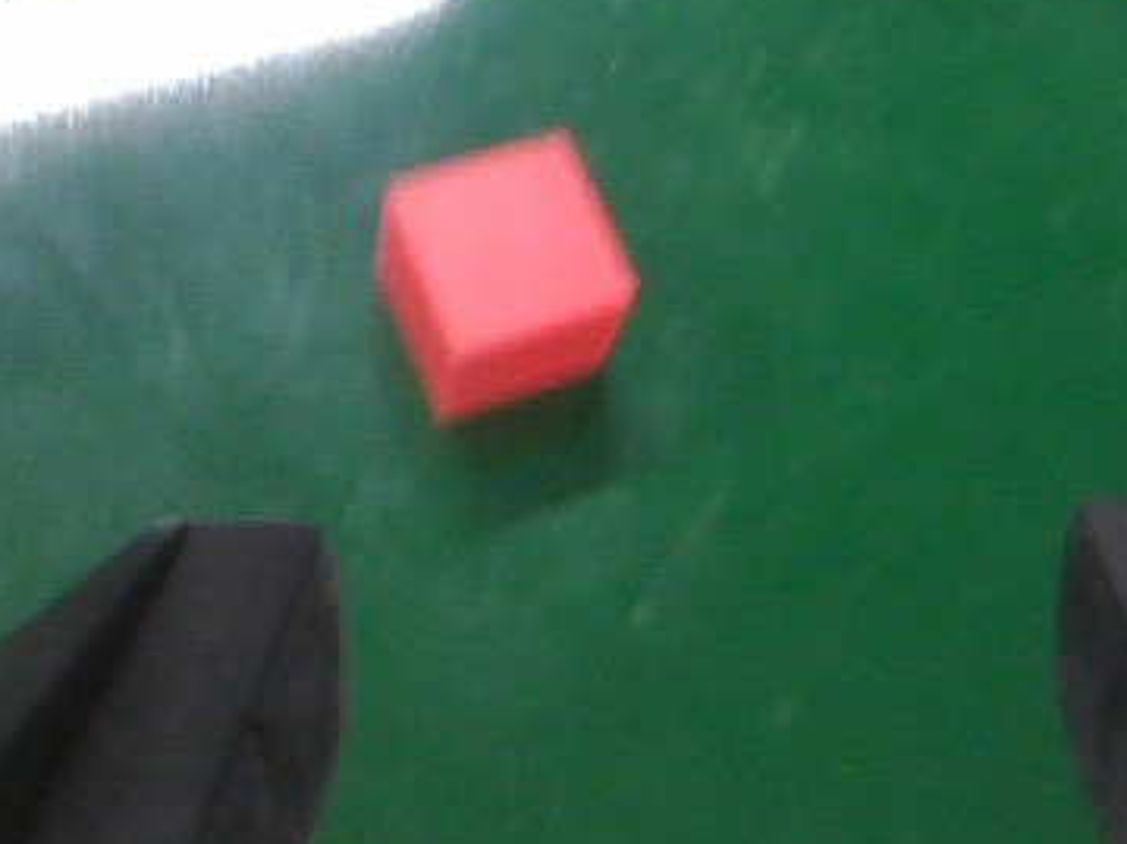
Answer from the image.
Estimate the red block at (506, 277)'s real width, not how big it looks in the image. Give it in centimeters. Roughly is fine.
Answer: ~5 centimeters
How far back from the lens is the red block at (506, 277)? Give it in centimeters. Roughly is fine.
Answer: ~28 centimeters
